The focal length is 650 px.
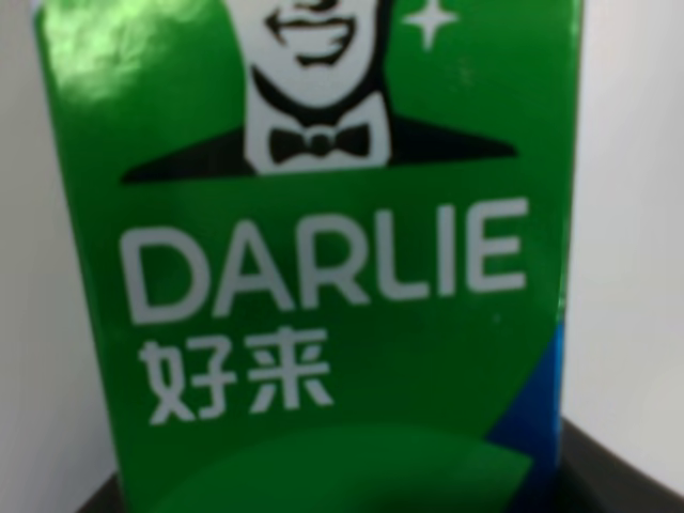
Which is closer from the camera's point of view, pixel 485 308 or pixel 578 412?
pixel 485 308

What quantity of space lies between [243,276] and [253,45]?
2.4 centimetres

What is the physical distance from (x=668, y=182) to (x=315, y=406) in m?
0.147

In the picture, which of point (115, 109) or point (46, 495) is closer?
point (115, 109)

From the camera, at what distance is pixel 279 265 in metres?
0.071

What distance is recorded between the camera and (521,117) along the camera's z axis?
0.071 metres

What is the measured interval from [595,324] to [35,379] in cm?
15.6

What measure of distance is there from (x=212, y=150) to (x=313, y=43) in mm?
15

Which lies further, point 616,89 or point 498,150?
point 616,89

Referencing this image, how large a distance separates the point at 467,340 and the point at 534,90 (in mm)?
29

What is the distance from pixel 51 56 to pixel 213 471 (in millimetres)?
48

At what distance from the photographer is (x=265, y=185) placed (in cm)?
6.9

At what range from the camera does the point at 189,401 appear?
7.4cm

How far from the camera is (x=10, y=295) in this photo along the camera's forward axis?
0.532ft

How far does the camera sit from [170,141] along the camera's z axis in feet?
0.220

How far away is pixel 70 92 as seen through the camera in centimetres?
6.5

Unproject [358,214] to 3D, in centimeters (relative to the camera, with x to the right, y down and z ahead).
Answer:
(0.1, -0.5, 7.1)

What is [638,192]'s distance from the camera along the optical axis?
182 mm

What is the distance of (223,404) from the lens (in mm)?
75

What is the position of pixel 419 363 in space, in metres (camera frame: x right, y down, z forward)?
(0.008, 0.012, 0.076)

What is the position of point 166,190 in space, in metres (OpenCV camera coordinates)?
(-0.019, -0.007, 0.068)
